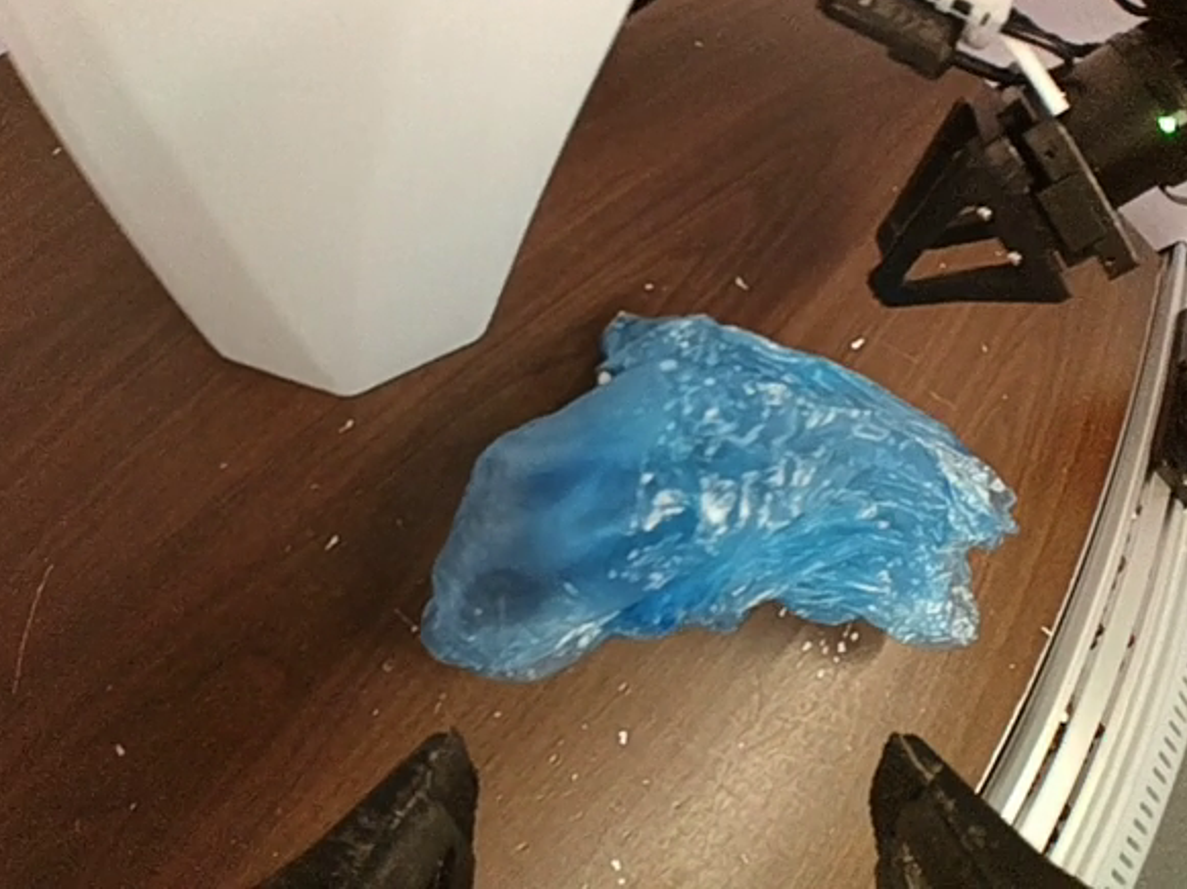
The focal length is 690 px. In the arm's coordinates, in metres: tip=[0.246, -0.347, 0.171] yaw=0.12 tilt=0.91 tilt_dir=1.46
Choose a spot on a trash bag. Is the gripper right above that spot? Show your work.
Trash bag: at (734, 471)
Spot straight below the gripper: (550, 746)
Offset right in the image ~ 0.037 m
Offset up in the image ~ 0.078 m
Image right, in the arm's axes = (cos(yaw), sin(yaw)) = (cos(0.12), sin(0.12)) = (0.993, 0.120)
Image up, in the arm's axes = (-sin(yaw), cos(yaw)) = (-0.120, 0.993)
Move = offset right * image right + offset up * image up = 0.037 * (0.993, 0.120) + 0.078 * (-0.120, 0.993) = (0.027, 0.082) m
Goal = tip + move = (0.246, -0.347) + (0.027, 0.082) = (0.273, -0.265) m
Distance to move = sqrt(0.027**2 + 0.082**2) = 0.086 m
Lined up (within 0.02 m)? 0.086 >= 0.02, so no
